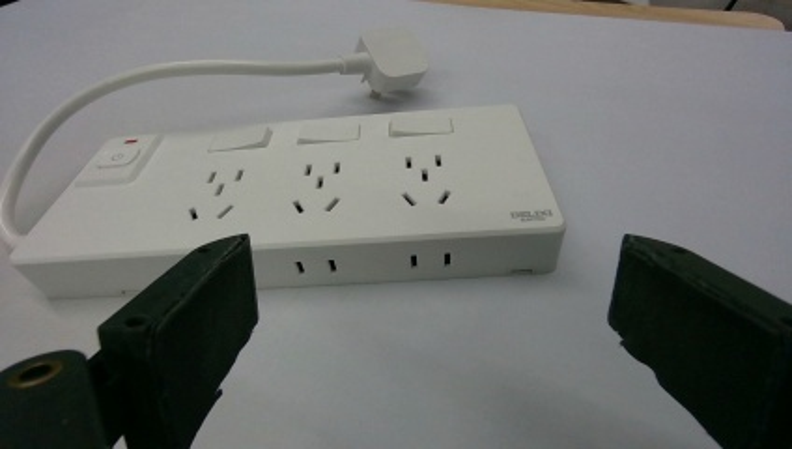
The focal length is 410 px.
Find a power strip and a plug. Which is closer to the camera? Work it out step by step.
Power strip: pixel (389, 197), depth ≈ 16.1 cm
Plug: pixel (396, 70), depth ≈ 24.4 cm
Compare the depths: 16.1 < 24.4
Closer: power strip
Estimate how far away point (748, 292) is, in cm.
6.6
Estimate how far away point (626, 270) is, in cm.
8.6
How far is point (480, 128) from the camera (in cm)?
18.8
